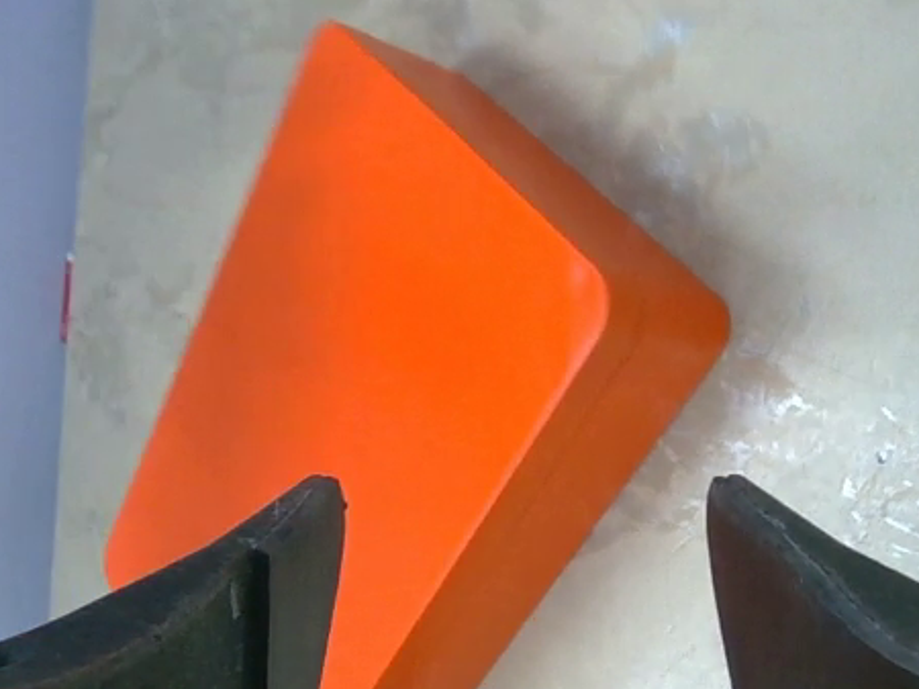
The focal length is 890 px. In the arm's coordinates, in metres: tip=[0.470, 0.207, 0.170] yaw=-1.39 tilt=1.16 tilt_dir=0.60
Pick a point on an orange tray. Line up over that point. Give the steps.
Orange tray: at (454, 348)
Where the gripper would land: (890, 491)
Error right in the picture ≈ -0.111 m
Error up in the picture ≈ 0.047 m
Picture right, in the arm's axes = (cos(yaw), sin(yaw)) = (cos(-1.39), sin(-1.39)) = (0.180, -0.984)
Picture up, in the arm's axes = (-sin(yaw), cos(yaw)) = (0.984, 0.180)
Move = error right × picture right + error up × picture up = -0.111 × (0.180, -0.984) + 0.047 × (0.984, 0.180) = (0.026, 0.118) m
Target = tip + move = (0.470, 0.207) + (0.026, 0.118) = (0.496, 0.325) m
Length of the move = √(0.026² + 0.118²) = 0.121 m
Already lined up (within 0.02 m)? 0.121 ≥ 0.02, so no
